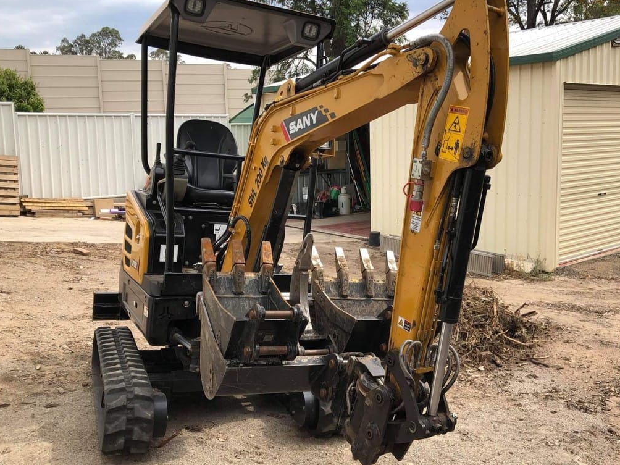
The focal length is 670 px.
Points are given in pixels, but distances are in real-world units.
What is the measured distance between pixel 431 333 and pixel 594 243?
9392 mm

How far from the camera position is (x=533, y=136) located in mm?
10437

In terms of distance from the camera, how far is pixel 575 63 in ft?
34.4

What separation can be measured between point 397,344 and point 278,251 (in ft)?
6.33

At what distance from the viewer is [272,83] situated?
2083 centimetres

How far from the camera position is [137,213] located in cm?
565

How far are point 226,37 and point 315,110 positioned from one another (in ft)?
6.05

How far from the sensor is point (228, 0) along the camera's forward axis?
4570 mm

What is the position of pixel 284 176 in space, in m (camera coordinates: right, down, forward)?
(-0.17, -0.38, 4.59)

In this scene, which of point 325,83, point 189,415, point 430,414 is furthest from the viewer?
point 189,415

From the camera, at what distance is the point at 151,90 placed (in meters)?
31.1

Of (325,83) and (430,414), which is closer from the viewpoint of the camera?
(430,414)

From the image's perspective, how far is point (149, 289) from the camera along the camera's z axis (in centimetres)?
511

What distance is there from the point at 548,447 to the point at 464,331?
2.18 meters

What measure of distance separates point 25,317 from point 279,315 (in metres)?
5.29

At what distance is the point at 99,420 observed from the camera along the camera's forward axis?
15.5 feet

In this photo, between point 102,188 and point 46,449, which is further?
point 102,188

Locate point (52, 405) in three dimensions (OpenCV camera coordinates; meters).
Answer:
(-2.05, 1.38, 5.48)

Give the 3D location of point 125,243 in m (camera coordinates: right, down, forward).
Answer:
(-1.65, 0.10, 6.13)

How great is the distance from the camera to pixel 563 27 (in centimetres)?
1328

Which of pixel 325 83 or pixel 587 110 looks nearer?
pixel 325 83

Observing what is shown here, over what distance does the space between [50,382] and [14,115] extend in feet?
39.1

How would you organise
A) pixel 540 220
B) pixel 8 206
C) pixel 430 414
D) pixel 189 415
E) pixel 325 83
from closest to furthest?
pixel 430 414 → pixel 325 83 → pixel 189 415 → pixel 540 220 → pixel 8 206
